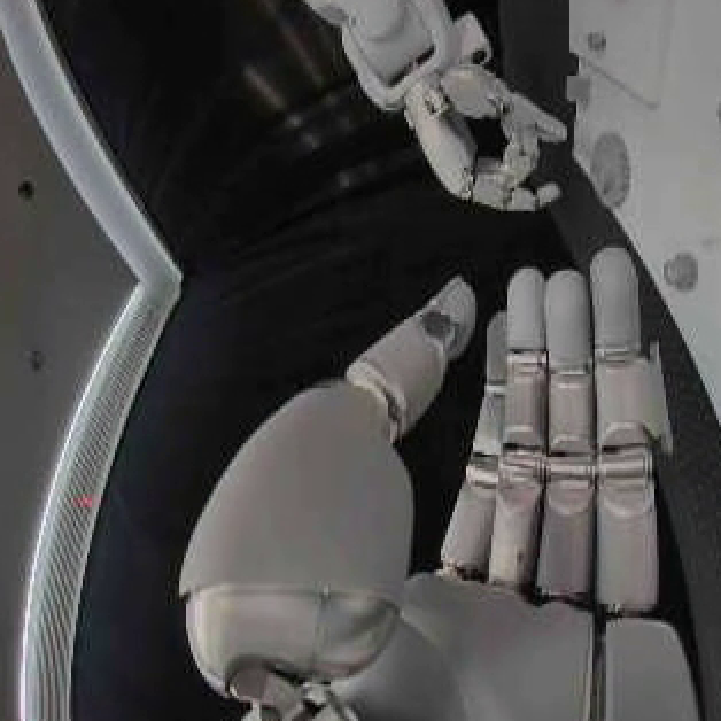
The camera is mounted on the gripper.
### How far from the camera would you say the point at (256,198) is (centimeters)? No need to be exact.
Roughly 143 centimeters.

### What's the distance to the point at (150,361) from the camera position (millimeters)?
Roughly 1366 millimeters.

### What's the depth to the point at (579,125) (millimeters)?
Roughly 272 millimeters.

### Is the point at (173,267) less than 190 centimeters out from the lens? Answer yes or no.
Yes.

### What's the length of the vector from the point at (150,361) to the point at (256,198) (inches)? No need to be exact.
Roughly 31 inches.

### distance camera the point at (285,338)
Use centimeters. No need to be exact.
Roughly 110 centimeters.

